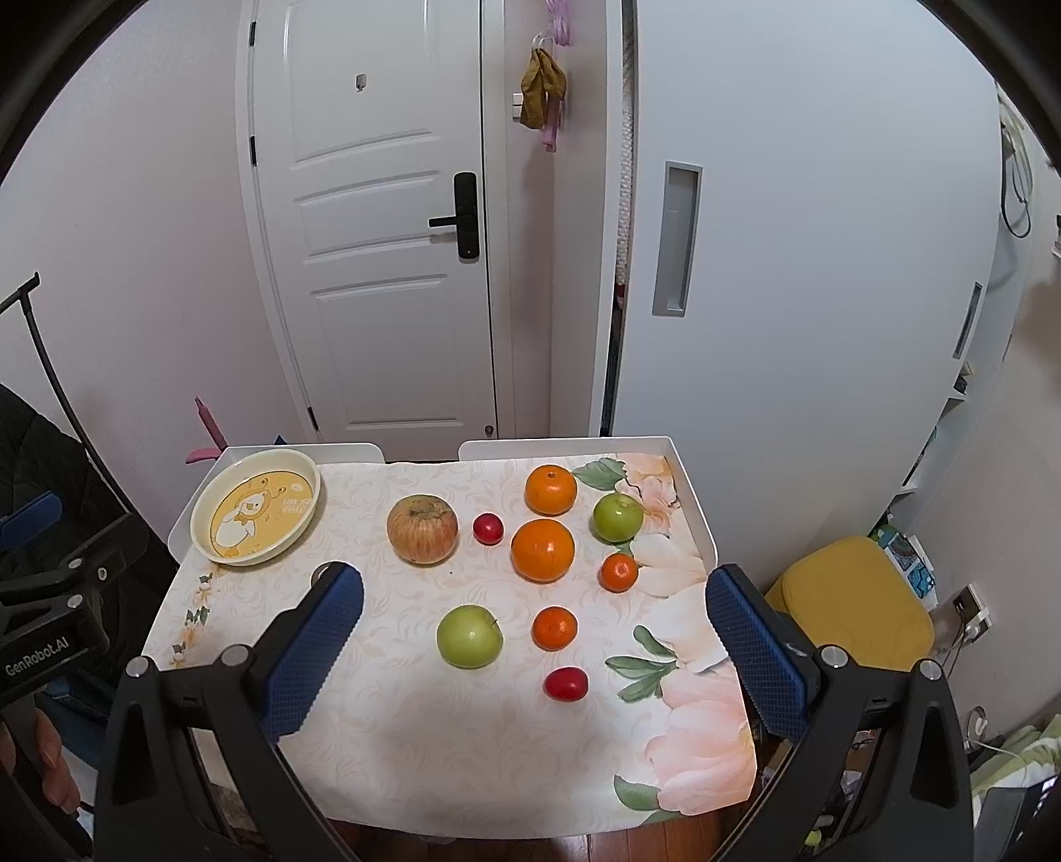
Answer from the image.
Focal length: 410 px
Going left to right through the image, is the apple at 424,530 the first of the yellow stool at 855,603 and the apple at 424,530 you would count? yes
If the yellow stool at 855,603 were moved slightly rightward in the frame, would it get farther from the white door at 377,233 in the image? yes
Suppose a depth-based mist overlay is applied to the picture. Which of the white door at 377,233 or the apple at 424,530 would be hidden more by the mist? the white door
